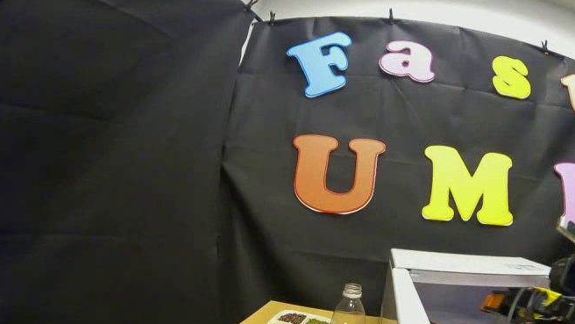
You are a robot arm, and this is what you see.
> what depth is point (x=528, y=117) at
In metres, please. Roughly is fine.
Roughly 0.81 m
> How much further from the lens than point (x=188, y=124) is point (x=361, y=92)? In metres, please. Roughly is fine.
Roughly 0.15 m
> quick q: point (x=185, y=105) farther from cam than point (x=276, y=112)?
No
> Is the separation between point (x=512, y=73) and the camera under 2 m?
Yes
